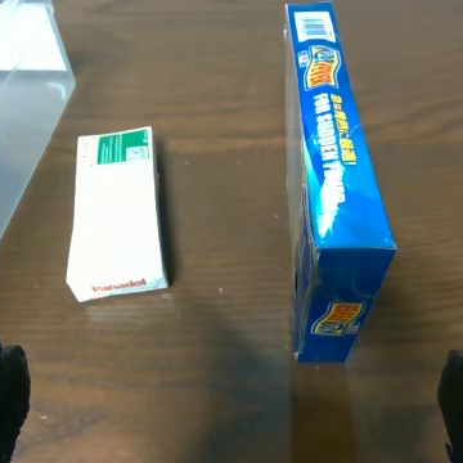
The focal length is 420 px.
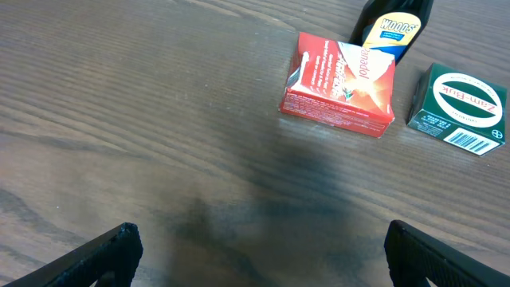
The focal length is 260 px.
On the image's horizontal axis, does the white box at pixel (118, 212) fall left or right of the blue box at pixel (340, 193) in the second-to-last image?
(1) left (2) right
1
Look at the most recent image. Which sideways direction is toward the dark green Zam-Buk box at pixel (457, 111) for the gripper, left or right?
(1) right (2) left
1
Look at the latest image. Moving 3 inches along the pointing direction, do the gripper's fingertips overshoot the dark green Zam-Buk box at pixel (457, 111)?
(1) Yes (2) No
2
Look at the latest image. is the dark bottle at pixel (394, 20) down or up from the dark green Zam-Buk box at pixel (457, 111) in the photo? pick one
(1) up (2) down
1
